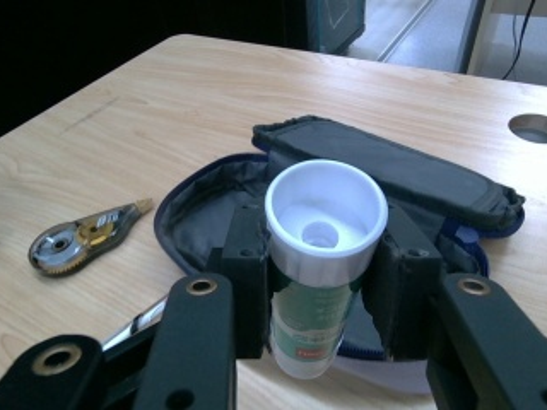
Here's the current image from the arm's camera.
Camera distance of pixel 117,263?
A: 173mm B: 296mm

B: 296mm

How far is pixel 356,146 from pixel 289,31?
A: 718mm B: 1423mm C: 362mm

B: 1423mm

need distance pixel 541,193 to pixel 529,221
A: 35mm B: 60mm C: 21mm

A: 35mm

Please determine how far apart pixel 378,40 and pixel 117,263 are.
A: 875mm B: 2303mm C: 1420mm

B: 2303mm

